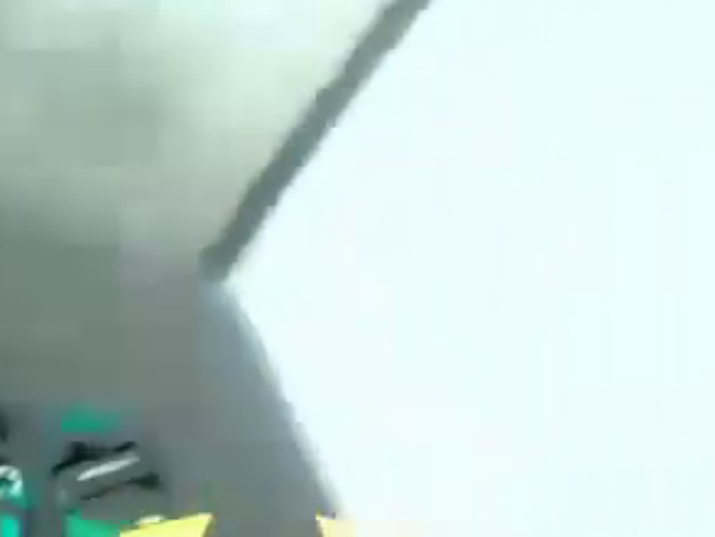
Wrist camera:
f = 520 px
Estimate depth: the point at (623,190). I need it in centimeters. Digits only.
46.5
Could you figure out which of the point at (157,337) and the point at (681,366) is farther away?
point at (157,337)
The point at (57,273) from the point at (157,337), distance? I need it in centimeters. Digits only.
14.5
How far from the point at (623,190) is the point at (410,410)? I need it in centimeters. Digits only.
33.2
